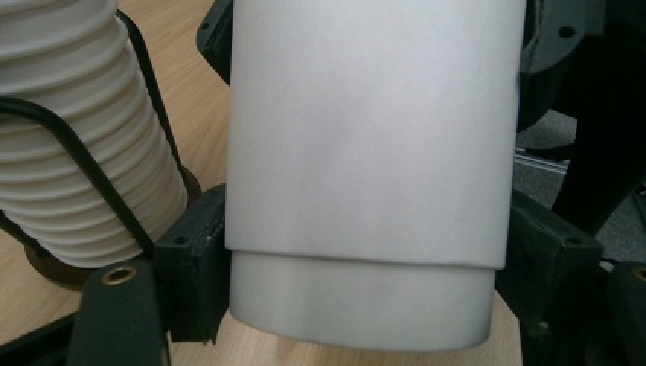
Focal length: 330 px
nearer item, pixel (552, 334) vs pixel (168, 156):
Pixel (552, 334).
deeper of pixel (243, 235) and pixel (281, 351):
Pixel (281, 351).
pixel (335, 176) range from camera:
2.4 inches.
